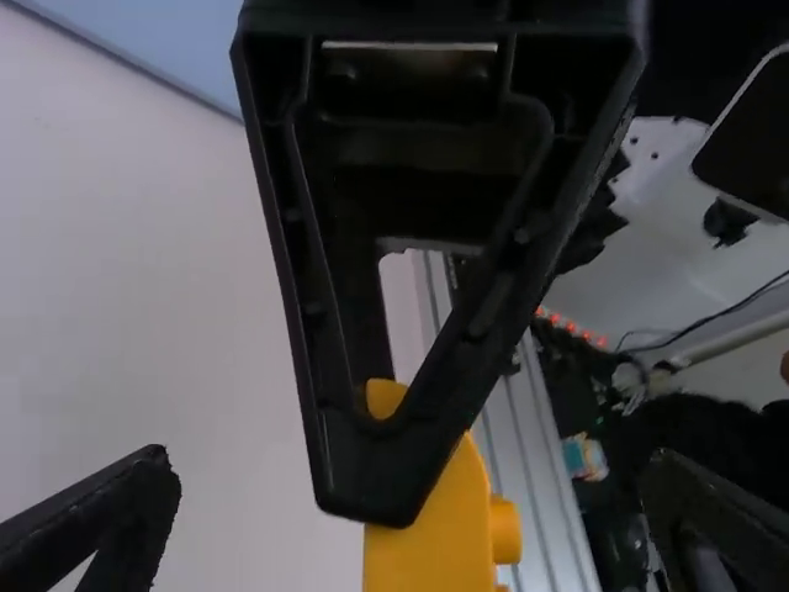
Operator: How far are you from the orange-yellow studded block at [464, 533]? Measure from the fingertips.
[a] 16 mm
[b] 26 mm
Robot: b
